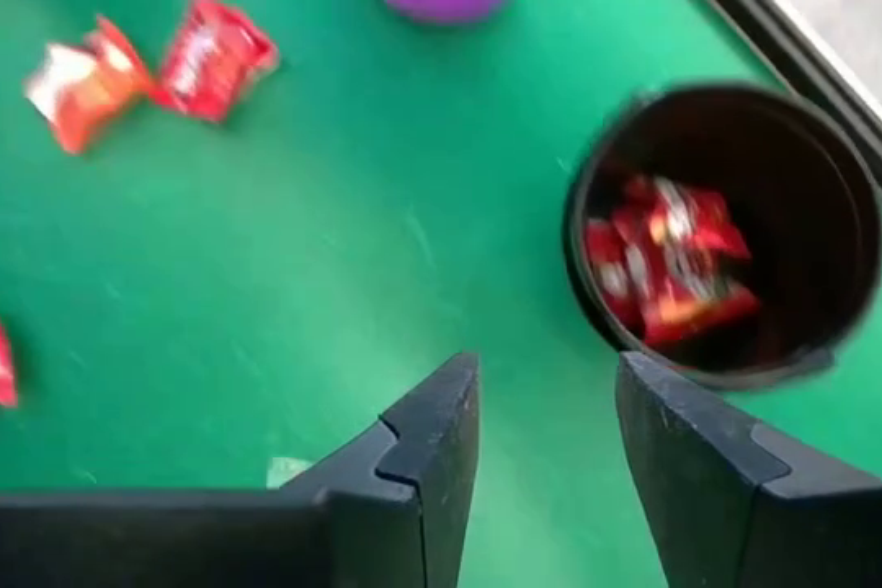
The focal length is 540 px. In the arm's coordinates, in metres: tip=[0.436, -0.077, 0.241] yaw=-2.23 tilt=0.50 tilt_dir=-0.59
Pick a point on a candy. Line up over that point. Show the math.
Candy: at (92, 79)
Going straight down, the gripper lands at: (541, 372)
Gap right in the picture ≈ -0.285 m
Gap up in the picture ≈ 0.180 m
Picture right, in the arm's axes = (cos(yaw), sin(yaw)) = (cos(-2.23), sin(-2.23)) = (-0.612, -0.790)
Picture up, in the arm's axes = (-sin(yaw), cos(yaw)) = (0.790, -0.612)
Move = gap right × picture right + gap up × picture up = -0.285 × (-0.612, -0.790) + 0.180 × (0.790, -0.612) = (0.317, 0.115) m
New position = tip + move = (0.436, -0.077) + (0.317, 0.115) = (0.753, 0.038) m
Distance to move = √(0.317² + 0.115²) = 0.337 m
Lined up before the move (within 0.02 m)? 0.337 ≥ 0.02, so no
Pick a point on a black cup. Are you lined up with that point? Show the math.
Black cup: at (737, 139)
Going straight down, the gripper lands at: (541, 372)
Gap right in the picture ≈ 0.106 m
Gap up in the picture ≈ 0.126 m
Picture right, in the arm's axes = (cos(yaw), sin(yaw)) = (cos(-2.23), sin(-2.23)) = (-0.612, -0.790)
Picture up, in the arm's axes = (-sin(yaw), cos(yaw)) = (0.790, -0.612)
Move = gap right × picture right + gap up × picture up = 0.106 × (-0.612, -0.790) + 0.126 × (0.790, -0.612) = (0.035, -0.161) m
New position = tip + move = (0.436, -0.077) + (0.035, -0.161) = (0.471, -0.238) m
Distance to move = √(0.035² + (-0.161)²) = 0.165 m
Lined up (within 0.02 m)? 0.165 ≥ 0.02, so no
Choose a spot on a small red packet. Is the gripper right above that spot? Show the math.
Small red packet: at (222, 54)
Going straight down, the gripper lands at: (541, 372)
Gap right in the picture ≈ -0.213 m
Gap up in the picture ≈ 0.208 m
Picture right, in the arm's axes = (cos(yaw), sin(yaw)) = (cos(-2.23), sin(-2.23)) = (-0.612, -0.790)
Picture up, in the arm's axes = (-sin(yaw), cos(yaw)) = (0.790, -0.612)
Move = gap right × picture right + gap up × picture up = -0.213 × (-0.612, -0.790) + 0.208 × (0.790, -0.612) = (0.295, 0.041) m
New position = tip + move = (0.436, -0.077) + (0.295, 0.041) = (0.731, -0.036) m
Distance to move = √(0.295² + 0.041²) = 0.298 m
Lined up (within 0.02 m)? 0.298 ≥ 0.02, so no
